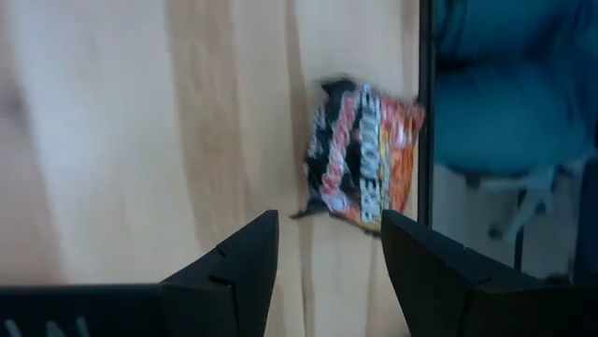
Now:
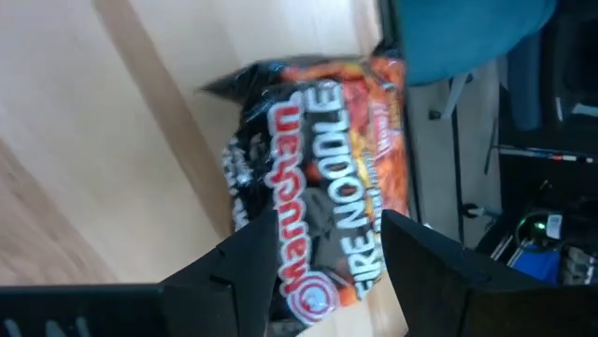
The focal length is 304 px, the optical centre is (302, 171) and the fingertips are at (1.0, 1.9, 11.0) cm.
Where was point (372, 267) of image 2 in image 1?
[374, 207]
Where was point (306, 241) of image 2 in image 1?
[342, 170]
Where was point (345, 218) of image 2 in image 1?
[365, 167]
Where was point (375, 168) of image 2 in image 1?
[390, 152]
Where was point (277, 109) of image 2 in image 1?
[347, 98]
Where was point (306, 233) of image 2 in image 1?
[342, 166]
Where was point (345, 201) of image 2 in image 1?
[368, 160]
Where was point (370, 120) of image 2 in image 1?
[393, 124]
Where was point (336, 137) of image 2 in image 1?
[373, 121]
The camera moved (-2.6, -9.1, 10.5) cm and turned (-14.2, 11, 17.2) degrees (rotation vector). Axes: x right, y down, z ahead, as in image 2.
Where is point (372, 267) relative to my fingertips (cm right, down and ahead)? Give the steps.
Match in image 1: (374, 207)
Lens distortion: small
Corrected for the turn = (374, 207) rotated by (14.2, -11, -17.2) degrees = (311, 118)
Parallax in y = 118 - 267 = -149 px
Pixels from centre = 118 - 171 = -53 px
Depth = (focal length * move down - pixels from centre * move ahead) / parallax = (304 * (-9.1) - (-53) * 10.5) / (-149) = (-2766.4 - (-556.5)) / (-149) = -2209.9 / (-149) = 14.8 cm
Right of the camera = (x - centre x) * depth / focal length = (372 - 302) * 14.8 / 304 = 3.4 cm
Down from the camera = (y - centre y) * depth / focal length = (267 - 171) * 14.8 / 304 = 4.7 cm
From the fingertips = (right, down, depth) - fingertips = (3.4, 4.7, 14.8) - (1.0, 1.9, 11.0) = (2.4, 2.8, 3.8) cm
Between the fingers? no
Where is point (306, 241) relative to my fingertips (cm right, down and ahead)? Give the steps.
Match in image 1: (342, 170)
Lens distortion: small
Corrected for the turn = (342, 170) rotated by (14.2, -11, -17.2) degrees = (271, 91)
Parallax in y = 91 - 241 = -150 px
Pixels from centre = 91 - 171 = -80 px
Depth = (focal length * move down - pixels from centre * move ahead) / parallax = (304 * (-9.1) - (-80) * 10.5) / (-150) = (-2766.4 - (-840)) / (-150) = -1926.4 / (-150) = 12.8 cm
Right of the camera = (x - centre x) * depth / focal length = (306 - 302) * 12.8 / 304 = 0.2 cm
Down from the camera = (y - centre y) * depth / focal length = (241 - 171) * 12.8 / 304 = 2.9 cm
From the fingertips = (right, down, depth) - fingertips = (0.2, 2.9, 12.8) - (1.0, 1.9, 11.0) = (-0.8, 1.0, 1.8) cm
Between the fingers? maybe
